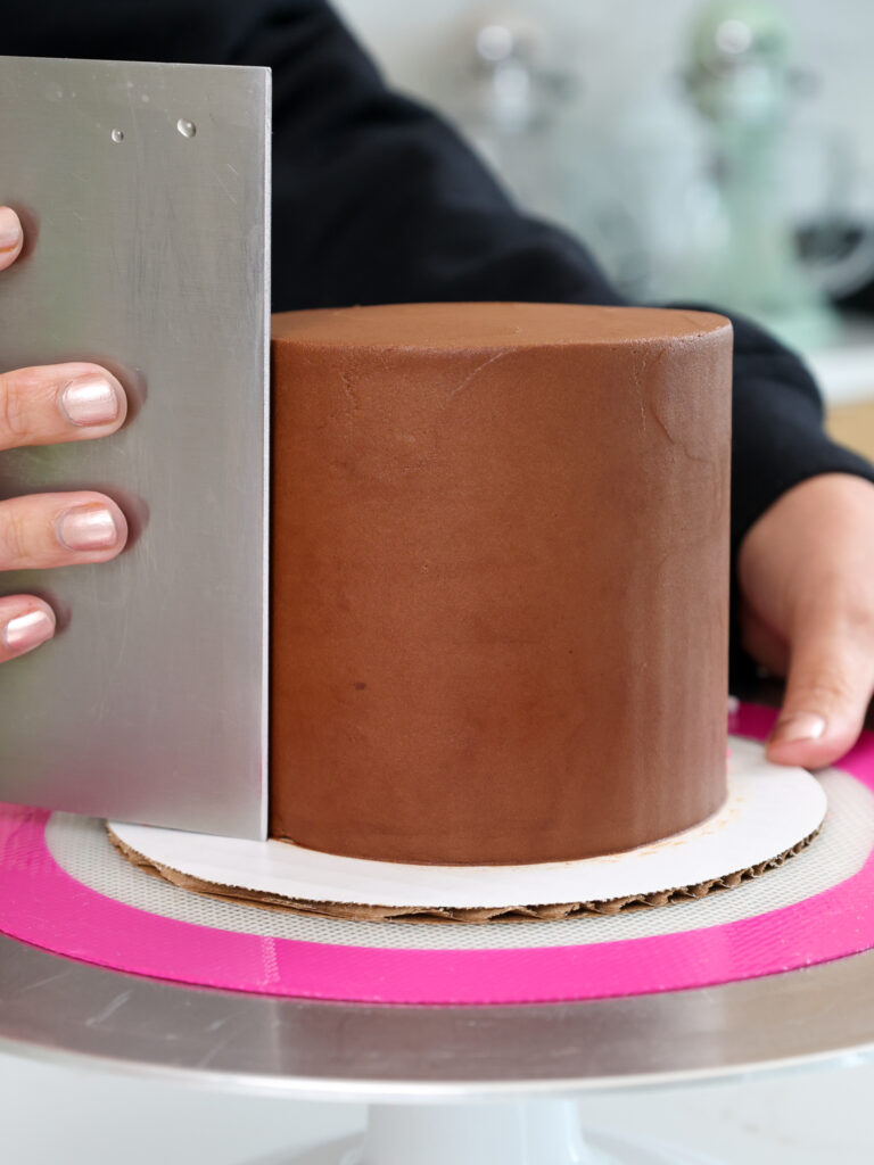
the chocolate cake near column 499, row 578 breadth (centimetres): 12.8
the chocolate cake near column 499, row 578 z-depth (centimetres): 62.6
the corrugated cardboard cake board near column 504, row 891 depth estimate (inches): 24.4
